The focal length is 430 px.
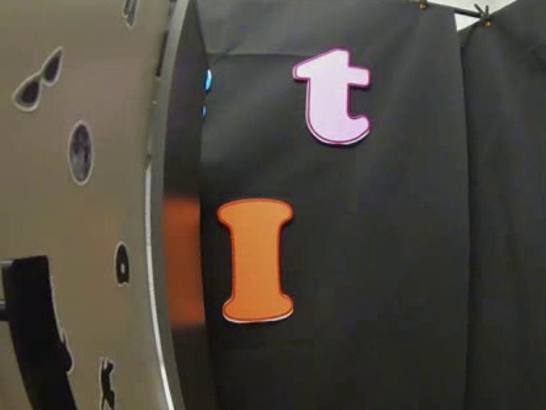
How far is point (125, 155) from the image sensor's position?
362 millimetres

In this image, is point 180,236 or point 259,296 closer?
point 180,236

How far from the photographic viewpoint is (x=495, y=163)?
2.969 ft

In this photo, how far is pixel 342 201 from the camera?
0.958 metres

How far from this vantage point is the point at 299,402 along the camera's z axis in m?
0.890

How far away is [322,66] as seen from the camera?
0.988 meters

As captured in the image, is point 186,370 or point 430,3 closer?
point 186,370

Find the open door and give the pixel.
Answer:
(22, 208)

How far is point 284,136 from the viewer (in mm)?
964

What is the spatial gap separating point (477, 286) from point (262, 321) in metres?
0.542

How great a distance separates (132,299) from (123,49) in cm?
24.8

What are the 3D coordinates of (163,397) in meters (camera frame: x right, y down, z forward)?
(-0.135, 0.231, 0.408)

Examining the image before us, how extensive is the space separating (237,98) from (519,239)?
2.433 ft

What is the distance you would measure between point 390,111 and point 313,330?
63.7 centimetres

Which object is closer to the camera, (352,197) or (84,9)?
(84,9)

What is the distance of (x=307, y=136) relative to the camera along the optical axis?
97.0 cm

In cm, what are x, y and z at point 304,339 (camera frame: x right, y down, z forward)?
(6.3, 34.9, 90.9)

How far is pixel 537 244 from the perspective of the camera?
745mm
